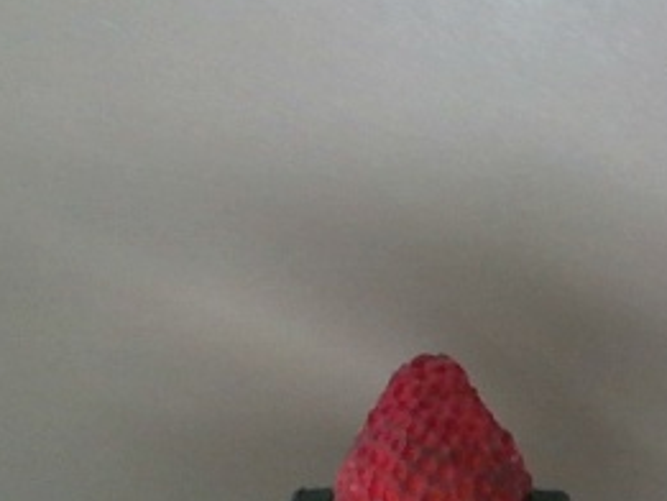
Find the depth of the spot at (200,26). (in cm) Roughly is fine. 26 cm.
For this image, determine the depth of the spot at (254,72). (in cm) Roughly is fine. 26 cm.
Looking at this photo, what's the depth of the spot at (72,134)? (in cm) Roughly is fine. 28 cm.
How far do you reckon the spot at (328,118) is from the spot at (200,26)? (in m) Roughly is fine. 0.04 m.
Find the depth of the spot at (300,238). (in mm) 270 mm.
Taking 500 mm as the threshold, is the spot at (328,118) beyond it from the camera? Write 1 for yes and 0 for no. 0
